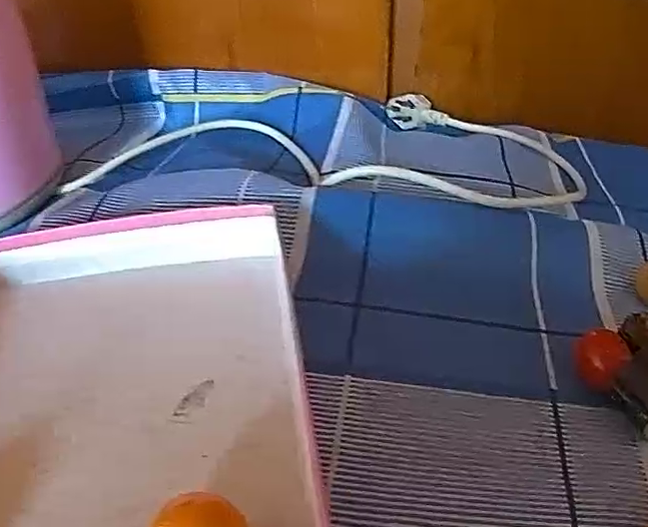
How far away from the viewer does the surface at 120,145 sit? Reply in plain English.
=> The camera sees the surface at 120,145 at a depth of 48.6 centimetres.
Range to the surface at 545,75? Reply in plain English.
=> Measured from the camera, the surface at 545,75 is 49.0 centimetres away.
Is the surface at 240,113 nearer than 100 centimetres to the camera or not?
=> yes
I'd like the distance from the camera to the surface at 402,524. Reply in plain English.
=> The surface at 402,524 sits 20.1 centimetres from the camera.
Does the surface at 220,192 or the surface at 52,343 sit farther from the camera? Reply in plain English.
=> Between the surface at 220,192 and the surface at 52,343, the more distant from the lens is the surface at 220,192.
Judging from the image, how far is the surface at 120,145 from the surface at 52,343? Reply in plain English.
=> The surface at 120,145 and the surface at 52,343 sit about 25.1 centimetres from each other.
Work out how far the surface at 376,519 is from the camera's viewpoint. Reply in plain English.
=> The distance between the camera and the surface at 376,519 comes out to 20.2 centimetres.
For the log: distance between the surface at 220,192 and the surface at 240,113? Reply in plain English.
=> The distance separating the surface at 220,192 and the surface at 240,113 is roughly 16.6 centimetres.
